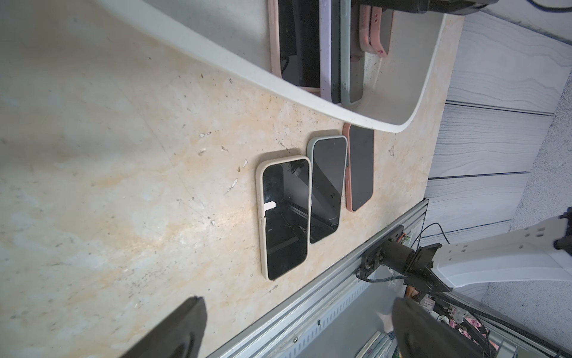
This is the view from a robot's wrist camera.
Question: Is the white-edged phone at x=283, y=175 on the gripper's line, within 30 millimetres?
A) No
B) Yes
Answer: B

